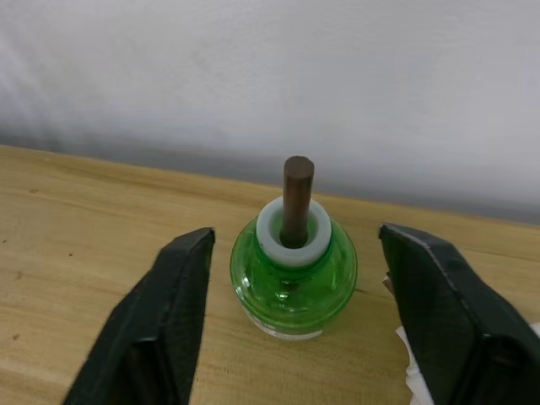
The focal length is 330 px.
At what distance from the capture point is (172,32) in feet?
0.686

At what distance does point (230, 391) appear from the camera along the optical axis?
0.136 m

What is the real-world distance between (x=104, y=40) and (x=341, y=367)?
0.819 ft

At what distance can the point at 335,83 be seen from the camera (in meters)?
0.209

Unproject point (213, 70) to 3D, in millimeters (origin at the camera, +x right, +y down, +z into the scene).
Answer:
(-39, -90, 226)

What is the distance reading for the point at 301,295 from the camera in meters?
0.104

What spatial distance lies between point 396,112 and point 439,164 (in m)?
0.057

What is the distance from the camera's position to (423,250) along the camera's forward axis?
0.252 ft

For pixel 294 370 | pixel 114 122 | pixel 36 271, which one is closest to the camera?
pixel 294 370

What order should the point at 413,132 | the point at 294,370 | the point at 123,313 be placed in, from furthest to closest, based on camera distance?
the point at 413,132 > the point at 294,370 > the point at 123,313

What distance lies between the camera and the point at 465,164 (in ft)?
0.765

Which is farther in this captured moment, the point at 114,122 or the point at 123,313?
the point at 114,122

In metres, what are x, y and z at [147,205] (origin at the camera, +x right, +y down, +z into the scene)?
(-0.073, 0.002, 0.197)

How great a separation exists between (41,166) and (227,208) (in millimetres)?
130

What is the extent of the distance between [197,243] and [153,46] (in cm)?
18.9

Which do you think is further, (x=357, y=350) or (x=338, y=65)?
(x=338, y=65)

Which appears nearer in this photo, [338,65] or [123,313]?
[123,313]

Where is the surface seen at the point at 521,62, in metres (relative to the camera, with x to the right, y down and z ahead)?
(0.130, -0.073, 0.170)

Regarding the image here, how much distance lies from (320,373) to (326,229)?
2.78 inches

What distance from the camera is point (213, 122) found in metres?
0.267

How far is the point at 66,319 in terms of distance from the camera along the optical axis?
158mm

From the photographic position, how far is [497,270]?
170mm

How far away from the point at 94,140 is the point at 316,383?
306 millimetres
